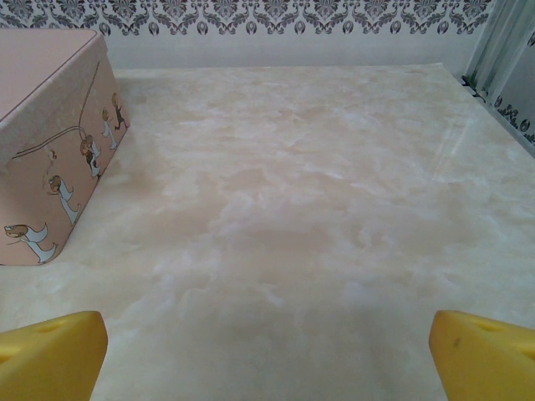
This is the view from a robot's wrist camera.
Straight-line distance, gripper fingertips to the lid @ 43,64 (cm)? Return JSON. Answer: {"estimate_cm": 23.4}
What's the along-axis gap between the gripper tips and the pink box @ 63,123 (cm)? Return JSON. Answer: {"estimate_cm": 14.7}
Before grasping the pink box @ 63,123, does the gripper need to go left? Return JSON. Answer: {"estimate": true}
